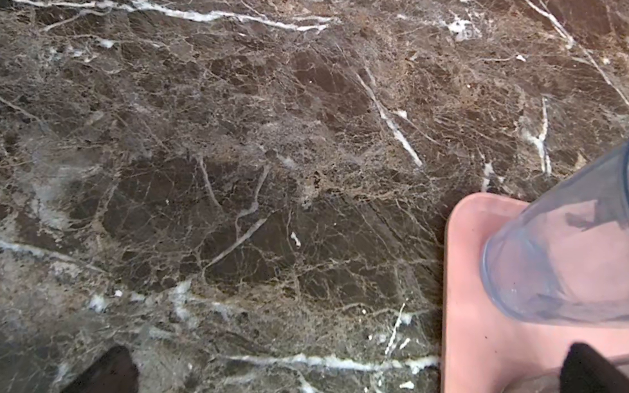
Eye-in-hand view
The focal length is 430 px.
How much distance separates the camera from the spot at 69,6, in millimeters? Approx. 308 millimeters
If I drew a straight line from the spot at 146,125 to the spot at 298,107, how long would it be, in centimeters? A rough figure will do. Approx. 10 centimeters
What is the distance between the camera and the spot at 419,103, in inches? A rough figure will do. Approx. 13 inches
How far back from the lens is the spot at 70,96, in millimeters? Approx. 290 millimeters
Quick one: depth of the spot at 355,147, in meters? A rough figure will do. Approx. 0.32 meters
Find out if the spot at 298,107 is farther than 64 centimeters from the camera No
